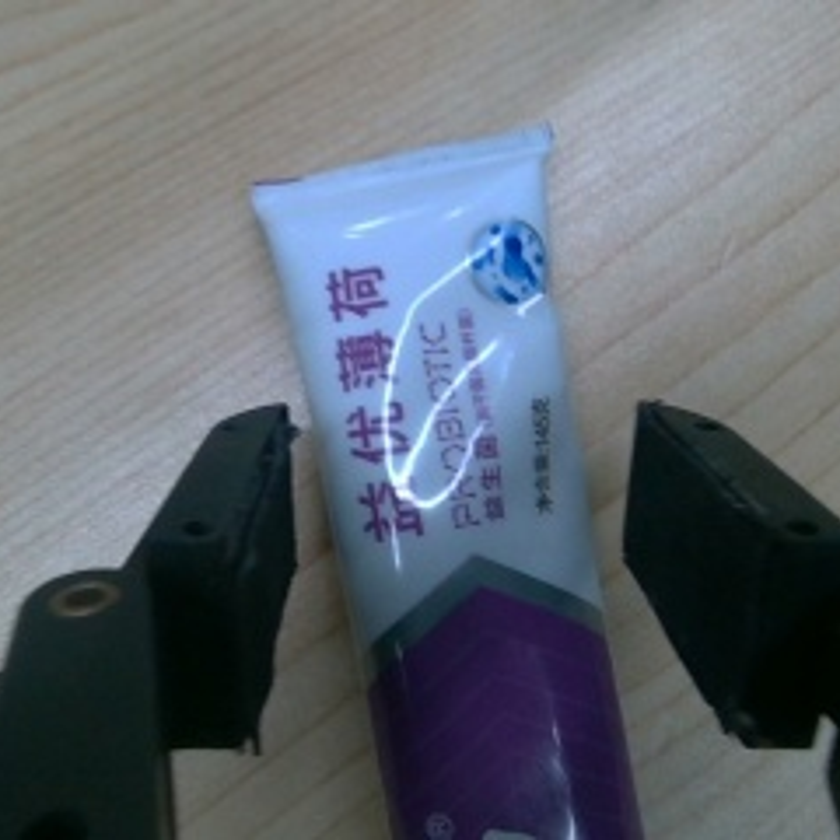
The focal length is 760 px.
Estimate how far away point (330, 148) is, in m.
0.125
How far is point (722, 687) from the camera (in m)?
0.076
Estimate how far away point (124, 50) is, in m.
0.127
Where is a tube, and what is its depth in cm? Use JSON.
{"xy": [463, 526], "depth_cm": 10.1}
